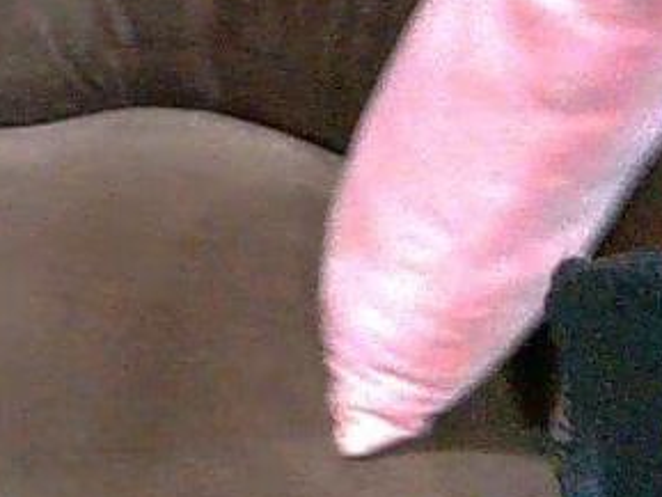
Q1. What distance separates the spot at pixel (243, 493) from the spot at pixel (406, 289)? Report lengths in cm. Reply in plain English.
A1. Between the spot at pixel (243, 493) and the spot at pixel (406, 289), the distance is 15.4 centimetres.

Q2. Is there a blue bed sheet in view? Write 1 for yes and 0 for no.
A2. 0

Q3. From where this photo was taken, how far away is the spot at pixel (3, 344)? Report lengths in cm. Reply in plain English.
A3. The depth of the spot at pixel (3, 344) is 61.4 centimetres.

